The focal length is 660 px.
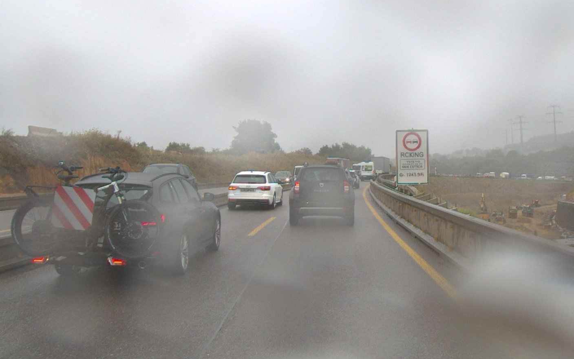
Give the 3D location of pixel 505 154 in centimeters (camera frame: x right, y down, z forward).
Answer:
(818, -89, 2418)

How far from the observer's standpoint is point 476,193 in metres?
24.6

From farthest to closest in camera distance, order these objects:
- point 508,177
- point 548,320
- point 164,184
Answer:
point 508,177, point 164,184, point 548,320

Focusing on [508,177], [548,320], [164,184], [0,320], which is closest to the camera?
[548,320]

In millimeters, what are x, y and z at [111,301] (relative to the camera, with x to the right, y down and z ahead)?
(-2049, 1364, 7926)

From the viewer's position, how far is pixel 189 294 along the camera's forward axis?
27.3ft

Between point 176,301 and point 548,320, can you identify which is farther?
point 176,301

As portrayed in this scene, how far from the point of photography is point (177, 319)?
7966 mm

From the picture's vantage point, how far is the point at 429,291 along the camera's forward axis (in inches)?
968

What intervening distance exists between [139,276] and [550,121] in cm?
1951

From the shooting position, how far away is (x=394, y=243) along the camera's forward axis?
24972 mm

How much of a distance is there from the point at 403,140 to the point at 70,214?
1861 centimetres

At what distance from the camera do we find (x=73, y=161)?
51.0m

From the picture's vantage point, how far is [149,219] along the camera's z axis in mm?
8178

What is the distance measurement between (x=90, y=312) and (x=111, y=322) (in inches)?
10.5

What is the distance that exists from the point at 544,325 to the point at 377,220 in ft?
62.1

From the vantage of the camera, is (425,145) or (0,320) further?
(425,145)

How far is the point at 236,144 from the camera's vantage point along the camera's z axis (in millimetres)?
24516

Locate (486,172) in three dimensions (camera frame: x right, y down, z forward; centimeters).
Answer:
(755, -24, 2441)

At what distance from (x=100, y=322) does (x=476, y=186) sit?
19213mm

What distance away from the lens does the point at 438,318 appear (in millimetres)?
24337

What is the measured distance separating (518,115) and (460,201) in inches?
148
